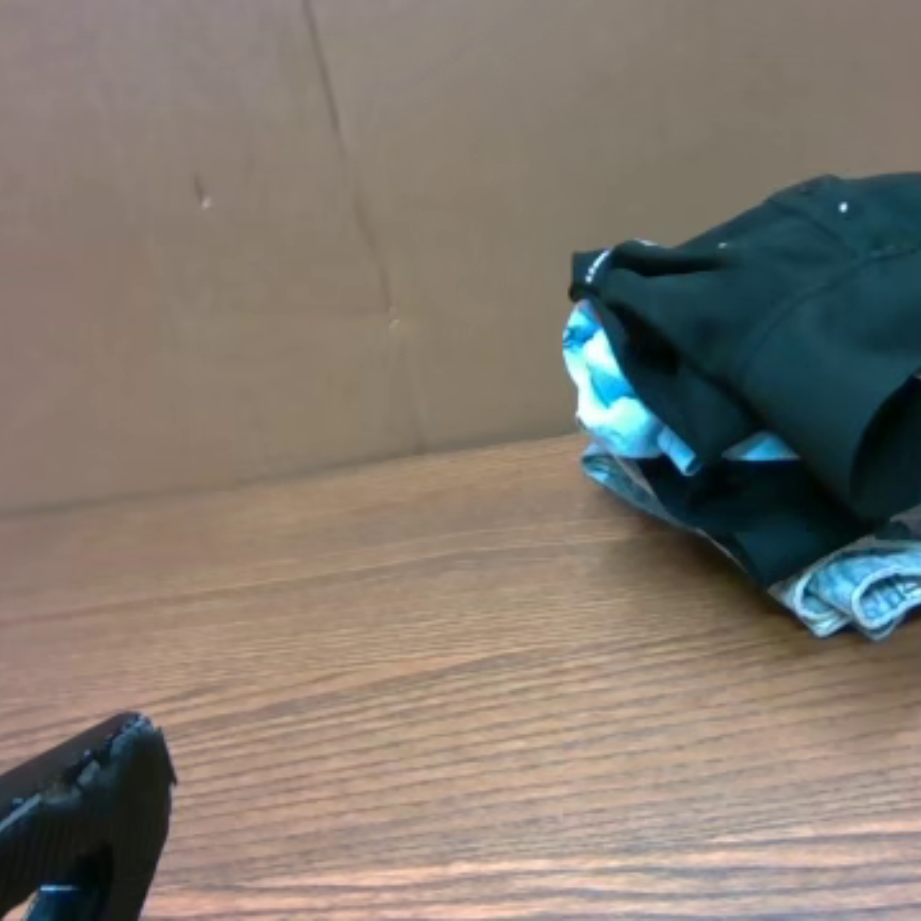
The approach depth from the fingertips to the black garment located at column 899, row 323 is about 9.8 in.
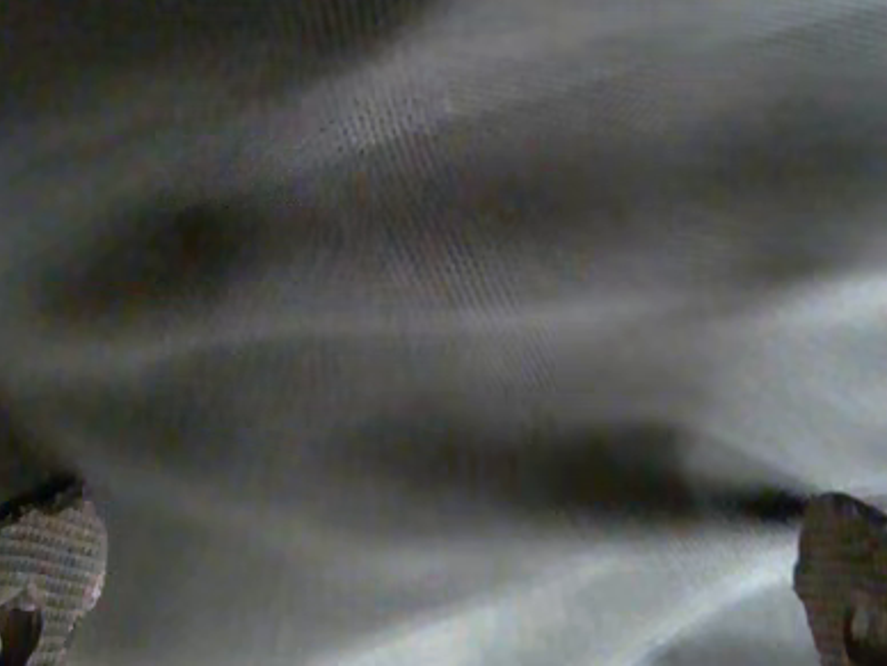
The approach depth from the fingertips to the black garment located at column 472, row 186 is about 0.8 in.
